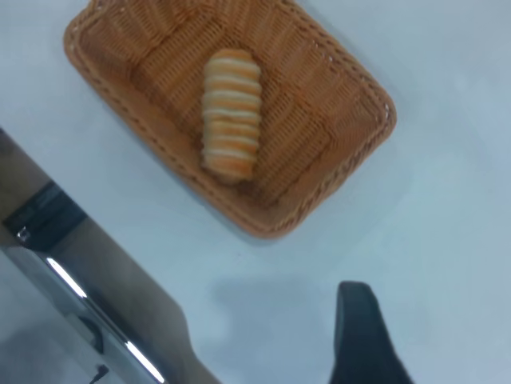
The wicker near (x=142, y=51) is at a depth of 55.3 centimeters.
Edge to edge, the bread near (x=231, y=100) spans 6.0 centimeters.
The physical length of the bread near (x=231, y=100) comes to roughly 14.4 centimeters.
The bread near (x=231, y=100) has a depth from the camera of 50.5 centimeters.
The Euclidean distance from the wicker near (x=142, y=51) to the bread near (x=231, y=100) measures 13.0 centimeters.
